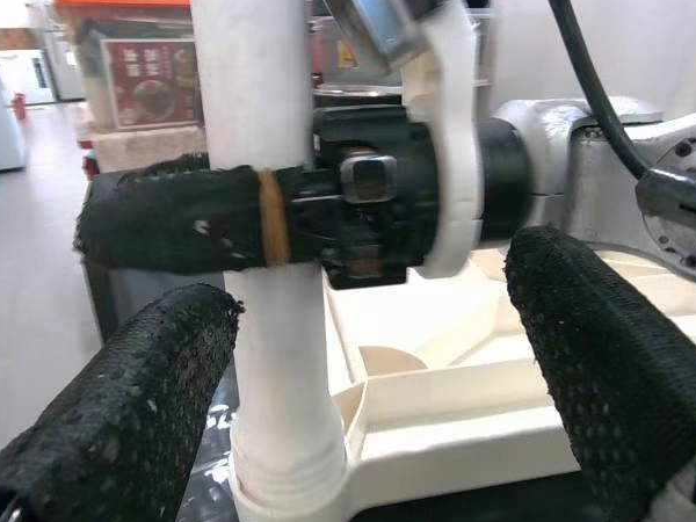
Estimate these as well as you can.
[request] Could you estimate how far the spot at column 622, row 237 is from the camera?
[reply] The camera is 16.8 cm from the spot at column 622, row 237.
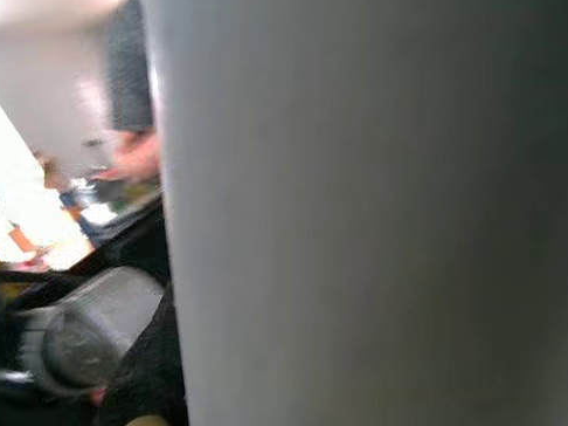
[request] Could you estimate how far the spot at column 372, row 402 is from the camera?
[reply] The camera is 5.5 cm from the spot at column 372, row 402.
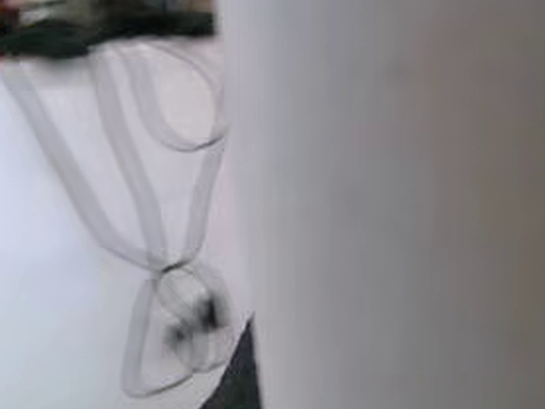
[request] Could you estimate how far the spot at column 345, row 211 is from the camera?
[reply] The camera is 5.2 cm from the spot at column 345, row 211.
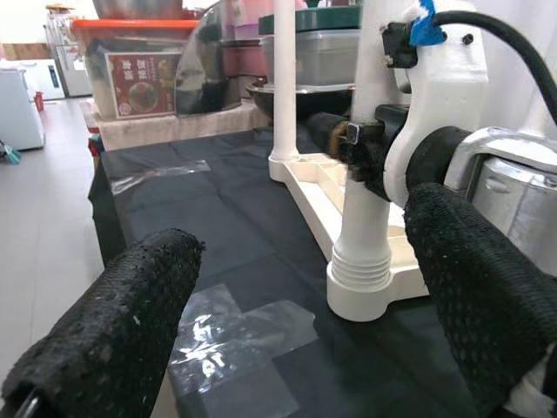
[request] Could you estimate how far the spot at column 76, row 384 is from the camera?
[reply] The camera is 5.5 cm from the spot at column 76, row 384.
